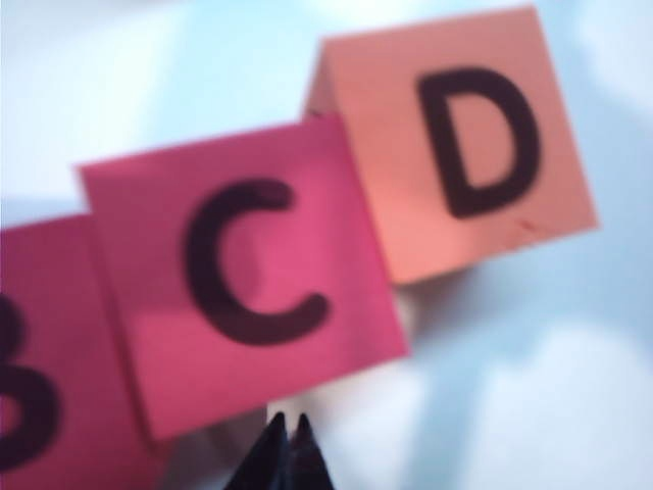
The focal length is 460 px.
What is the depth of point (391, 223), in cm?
9.4
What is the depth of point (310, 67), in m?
0.14
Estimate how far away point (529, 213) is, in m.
0.10
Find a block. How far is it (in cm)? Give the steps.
Position in the image: (450, 107)
Edge pixels: (410, 25), (478, 261)
Size in pixels = √((478 − 410)² + (261 − 25)²) = 246 px
True size ≈ 5.1 cm
Depth = focal length × true size ÷ size in pixels = 460 × 5.1 ÷ 246 = 9.5 cm
